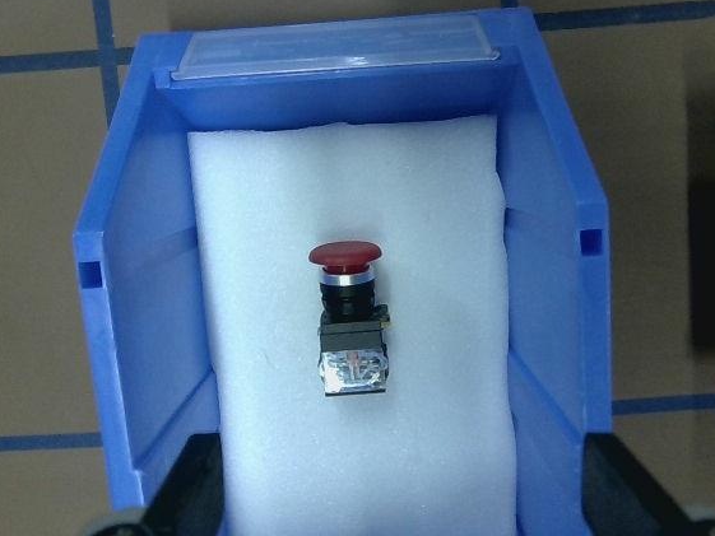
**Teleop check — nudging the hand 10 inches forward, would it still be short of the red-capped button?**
no

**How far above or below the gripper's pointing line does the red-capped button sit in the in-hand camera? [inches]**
Offset is 1.2 inches up.

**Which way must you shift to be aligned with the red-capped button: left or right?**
From what I can see, left.

